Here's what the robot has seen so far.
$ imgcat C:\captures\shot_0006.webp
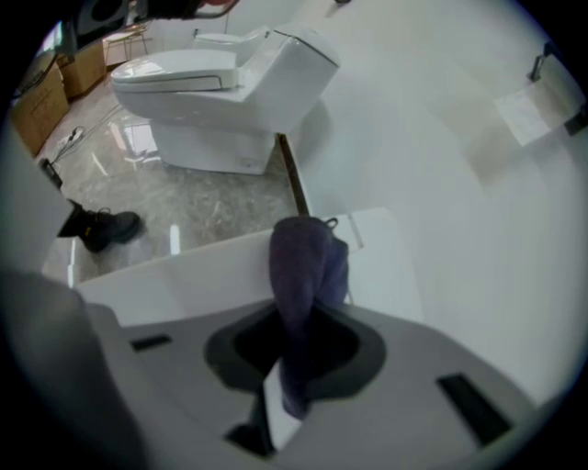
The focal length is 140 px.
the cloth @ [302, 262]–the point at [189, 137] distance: 64 centimeters
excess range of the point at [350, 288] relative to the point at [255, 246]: 3 centimeters
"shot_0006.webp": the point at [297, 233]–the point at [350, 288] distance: 9 centimeters
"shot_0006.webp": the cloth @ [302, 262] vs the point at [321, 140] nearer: the cloth @ [302, 262]
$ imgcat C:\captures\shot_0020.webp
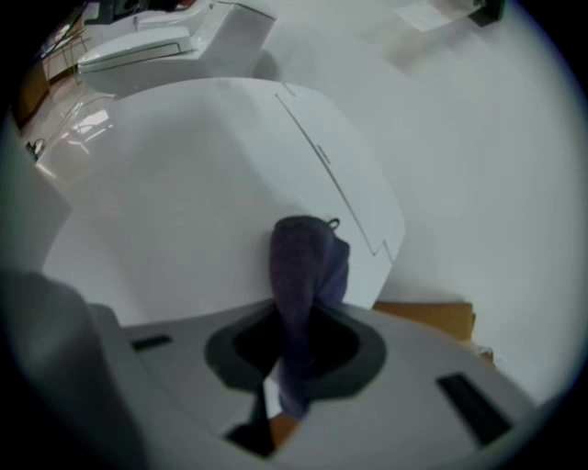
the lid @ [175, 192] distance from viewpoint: 9 centimeters
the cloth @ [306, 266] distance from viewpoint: 10 centimeters
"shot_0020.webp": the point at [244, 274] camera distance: 11 centimeters
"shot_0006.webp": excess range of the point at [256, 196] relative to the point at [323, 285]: 56 centimeters
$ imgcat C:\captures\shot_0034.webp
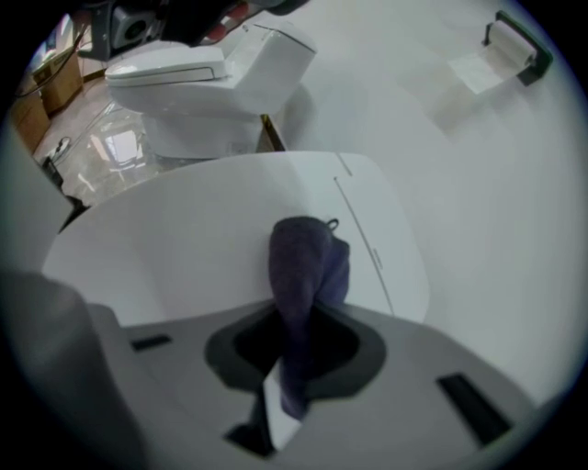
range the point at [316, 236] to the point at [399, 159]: 44 centimeters
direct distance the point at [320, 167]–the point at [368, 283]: 17 centimeters
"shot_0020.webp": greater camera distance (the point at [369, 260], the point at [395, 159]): the point at [395, 159]
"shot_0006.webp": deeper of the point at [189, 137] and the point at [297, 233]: the point at [189, 137]
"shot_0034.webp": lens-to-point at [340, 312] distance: 8 centimeters
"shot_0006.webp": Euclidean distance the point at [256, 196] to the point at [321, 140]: 41 centimeters
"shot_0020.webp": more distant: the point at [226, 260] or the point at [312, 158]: the point at [312, 158]
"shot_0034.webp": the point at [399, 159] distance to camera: 34 centimeters
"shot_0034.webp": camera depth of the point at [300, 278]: 10 centimeters
